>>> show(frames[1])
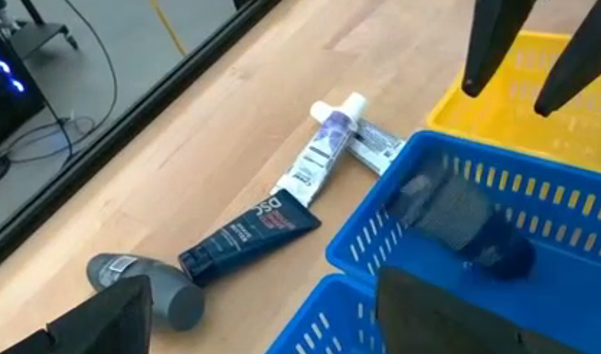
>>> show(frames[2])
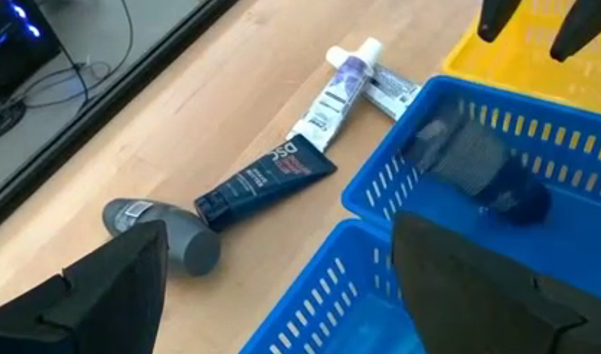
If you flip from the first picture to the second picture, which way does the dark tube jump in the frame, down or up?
up
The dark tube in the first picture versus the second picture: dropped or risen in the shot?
dropped
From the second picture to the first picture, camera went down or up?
up
